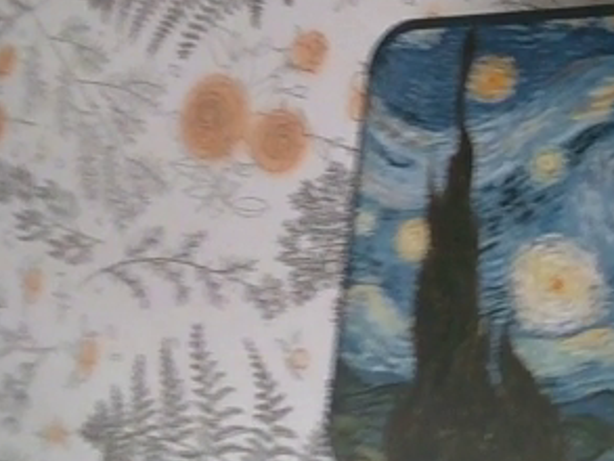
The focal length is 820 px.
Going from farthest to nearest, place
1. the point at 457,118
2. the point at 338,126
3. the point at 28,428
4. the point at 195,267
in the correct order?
the point at 28,428 > the point at 195,267 > the point at 338,126 > the point at 457,118

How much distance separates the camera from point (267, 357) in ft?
1.110

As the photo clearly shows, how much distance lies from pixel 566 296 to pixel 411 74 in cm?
7.3

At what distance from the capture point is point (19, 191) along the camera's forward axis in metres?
0.449

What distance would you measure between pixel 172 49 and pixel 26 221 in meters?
0.130

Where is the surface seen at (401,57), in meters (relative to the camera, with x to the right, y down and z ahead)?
(0.026, -0.049, 0.227)

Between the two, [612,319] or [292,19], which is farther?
[292,19]

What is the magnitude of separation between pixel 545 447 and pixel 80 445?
0.264 m

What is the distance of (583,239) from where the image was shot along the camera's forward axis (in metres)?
0.194

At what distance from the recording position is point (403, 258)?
22.1cm

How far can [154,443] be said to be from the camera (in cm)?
37.0

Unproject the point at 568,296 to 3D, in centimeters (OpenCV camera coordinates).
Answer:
(6.2, 1.5, 19.5)

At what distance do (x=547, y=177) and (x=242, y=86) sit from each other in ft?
0.627

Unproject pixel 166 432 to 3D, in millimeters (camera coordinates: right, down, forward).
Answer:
(-61, 87, 366)

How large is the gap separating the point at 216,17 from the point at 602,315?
24.6cm

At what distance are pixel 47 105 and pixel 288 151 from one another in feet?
0.560

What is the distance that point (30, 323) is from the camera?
1.407 ft

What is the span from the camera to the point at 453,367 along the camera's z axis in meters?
0.210

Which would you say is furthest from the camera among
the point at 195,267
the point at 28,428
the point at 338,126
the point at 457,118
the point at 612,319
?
the point at 28,428

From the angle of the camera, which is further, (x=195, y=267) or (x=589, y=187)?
(x=195, y=267)

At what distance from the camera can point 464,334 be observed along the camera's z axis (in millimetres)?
209

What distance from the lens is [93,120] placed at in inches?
16.47
